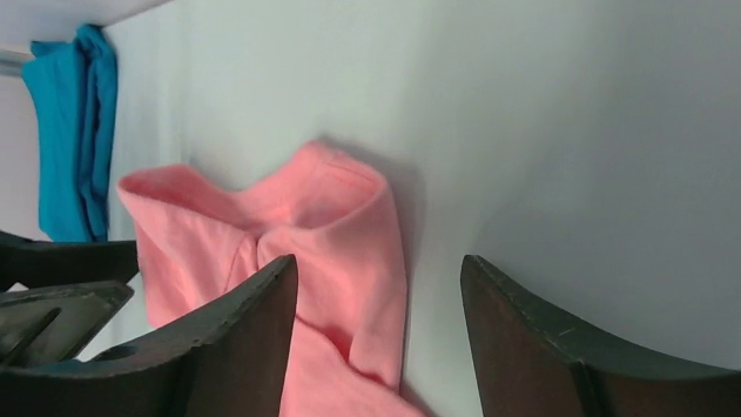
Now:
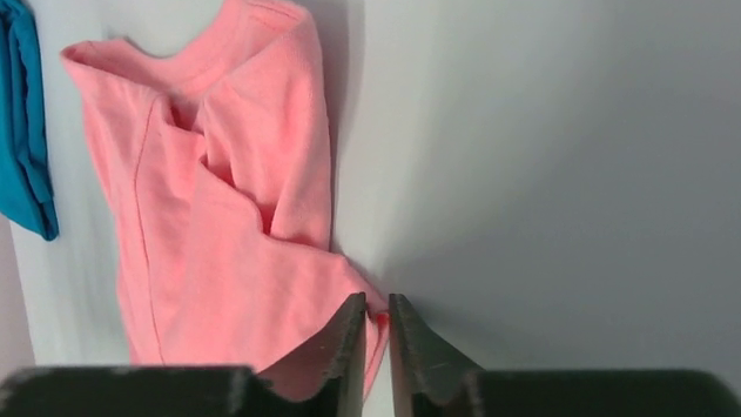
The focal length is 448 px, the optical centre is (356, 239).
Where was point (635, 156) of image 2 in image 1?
out of view
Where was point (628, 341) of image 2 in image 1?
out of view
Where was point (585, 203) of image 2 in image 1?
out of view
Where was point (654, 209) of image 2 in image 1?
out of view
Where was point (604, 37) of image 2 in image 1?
out of view
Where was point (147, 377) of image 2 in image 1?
on the gripper
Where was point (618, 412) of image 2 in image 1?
on the gripper
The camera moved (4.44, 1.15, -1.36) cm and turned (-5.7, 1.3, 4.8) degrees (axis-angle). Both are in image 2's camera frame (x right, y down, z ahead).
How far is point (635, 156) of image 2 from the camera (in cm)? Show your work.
Match in image 1: out of view, so can't triangulate
Depth by eye ≈ 9.8 cm
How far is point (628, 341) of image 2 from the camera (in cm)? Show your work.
Match in image 1: out of view, so can't triangulate
Depth by eye ≈ 10.7 cm
